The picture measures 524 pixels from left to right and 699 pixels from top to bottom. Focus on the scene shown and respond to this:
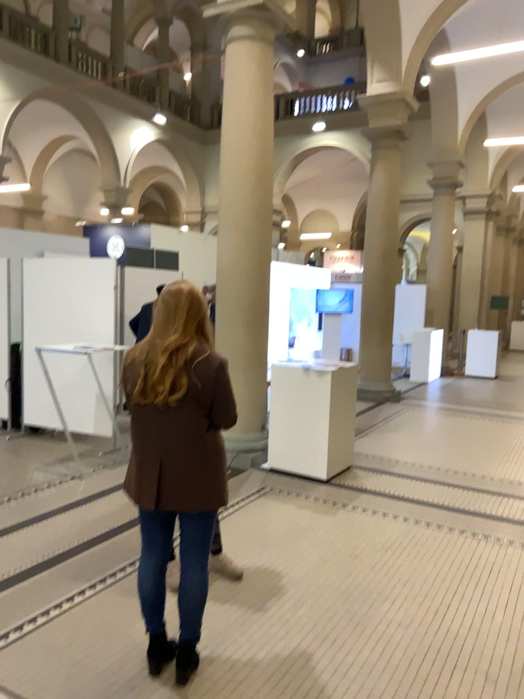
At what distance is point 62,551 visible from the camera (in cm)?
356

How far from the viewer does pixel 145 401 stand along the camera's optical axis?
2307 millimetres

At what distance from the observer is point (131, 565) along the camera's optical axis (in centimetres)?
344

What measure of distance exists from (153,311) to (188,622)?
1.30 metres

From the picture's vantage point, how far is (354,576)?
3391 mm

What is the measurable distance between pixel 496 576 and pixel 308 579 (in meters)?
1.13

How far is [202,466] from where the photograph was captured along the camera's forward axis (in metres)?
2.33

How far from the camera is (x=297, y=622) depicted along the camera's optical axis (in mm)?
2893

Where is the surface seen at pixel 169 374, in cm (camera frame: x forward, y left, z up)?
(225, 36, -10)

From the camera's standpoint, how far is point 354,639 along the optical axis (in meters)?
2.77

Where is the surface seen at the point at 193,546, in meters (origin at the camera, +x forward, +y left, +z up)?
(2.39, 0.29, -0.82)

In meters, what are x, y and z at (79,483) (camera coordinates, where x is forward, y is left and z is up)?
(4.98, 1.57, -1.16)

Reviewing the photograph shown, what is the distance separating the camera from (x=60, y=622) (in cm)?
281

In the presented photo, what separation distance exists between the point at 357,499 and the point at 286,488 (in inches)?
23.5

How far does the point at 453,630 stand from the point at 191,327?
199 cm

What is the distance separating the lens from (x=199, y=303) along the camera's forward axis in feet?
7.77

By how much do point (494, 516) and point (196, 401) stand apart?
10.0 feet

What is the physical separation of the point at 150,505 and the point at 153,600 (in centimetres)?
44
